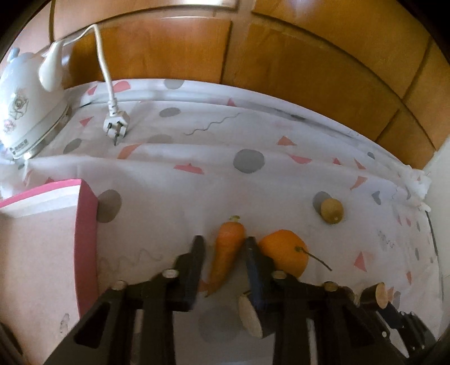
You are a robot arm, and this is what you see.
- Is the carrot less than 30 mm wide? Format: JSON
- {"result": true}
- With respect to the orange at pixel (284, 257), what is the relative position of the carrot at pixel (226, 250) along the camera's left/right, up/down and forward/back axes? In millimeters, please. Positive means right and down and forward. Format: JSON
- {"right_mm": -38, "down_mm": -3, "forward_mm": 10}
